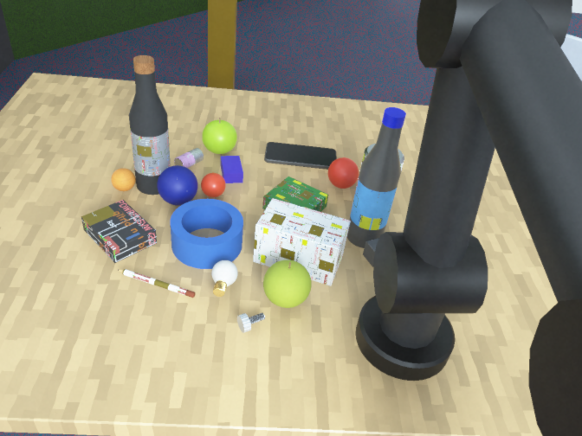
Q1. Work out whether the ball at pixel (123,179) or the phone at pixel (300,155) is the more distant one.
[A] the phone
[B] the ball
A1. [A] the phone

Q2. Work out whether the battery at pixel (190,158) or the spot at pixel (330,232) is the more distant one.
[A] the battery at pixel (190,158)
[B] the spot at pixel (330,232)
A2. [A] the battery at pixel (190,158)

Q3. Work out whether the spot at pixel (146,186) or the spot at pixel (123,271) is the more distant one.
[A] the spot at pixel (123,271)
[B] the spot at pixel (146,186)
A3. [B] the spot at pixel (146,186)

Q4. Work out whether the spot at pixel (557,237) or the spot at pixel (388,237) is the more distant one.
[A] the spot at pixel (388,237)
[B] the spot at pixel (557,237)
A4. [A] the spot at pixel (388,237)

